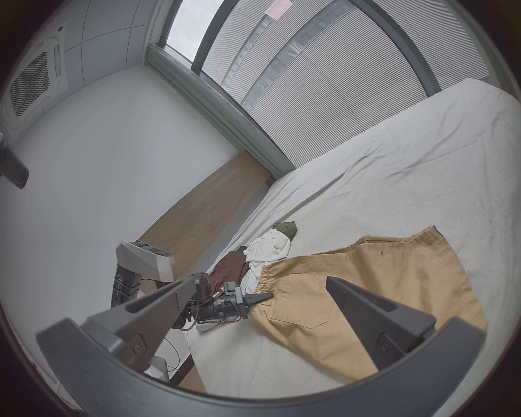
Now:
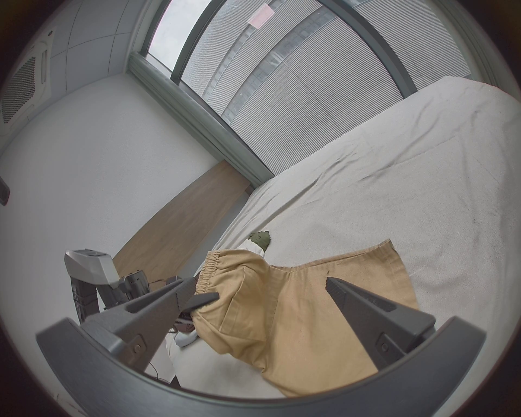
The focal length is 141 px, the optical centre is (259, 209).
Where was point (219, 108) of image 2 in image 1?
[238, 99]
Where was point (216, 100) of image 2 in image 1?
[234, 91]
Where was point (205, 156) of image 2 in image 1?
[226, 146]
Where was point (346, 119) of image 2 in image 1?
[370, 114]
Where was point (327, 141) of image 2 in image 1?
[350, 135]
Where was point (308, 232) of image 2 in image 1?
[337, 224]
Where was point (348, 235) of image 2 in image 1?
[378, 228]
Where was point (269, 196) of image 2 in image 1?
[292, 188]
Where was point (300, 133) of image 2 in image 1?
[324, 125]
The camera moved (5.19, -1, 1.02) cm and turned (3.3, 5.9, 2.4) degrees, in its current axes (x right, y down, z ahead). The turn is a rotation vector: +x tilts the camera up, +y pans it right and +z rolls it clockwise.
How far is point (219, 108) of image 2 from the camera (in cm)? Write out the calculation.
Match in image 1: (238, 99)
Lens distortion: too large to triangulate
Depth by eye ~ 119.2 cm
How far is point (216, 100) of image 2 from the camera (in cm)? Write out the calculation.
Match in image 1: (234, 91)
Lens distortion: too large to triangulate
Depth by eye ~ 114.0 cm
